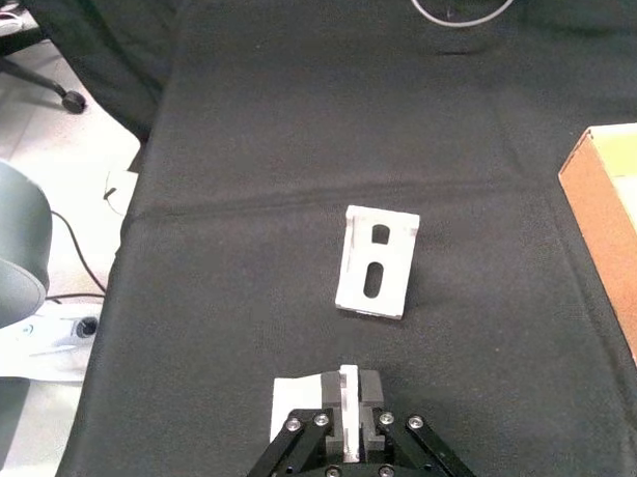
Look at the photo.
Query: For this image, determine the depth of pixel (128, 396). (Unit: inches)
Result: About 8.0 in
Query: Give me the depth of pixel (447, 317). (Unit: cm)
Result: About 21.2 cm
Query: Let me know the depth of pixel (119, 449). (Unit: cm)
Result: About 19.0 cm
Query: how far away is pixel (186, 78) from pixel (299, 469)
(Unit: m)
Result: About 0.296 m
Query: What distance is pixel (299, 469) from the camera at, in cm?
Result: About 11.5 cm
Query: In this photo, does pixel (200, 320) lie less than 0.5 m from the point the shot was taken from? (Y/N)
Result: Y
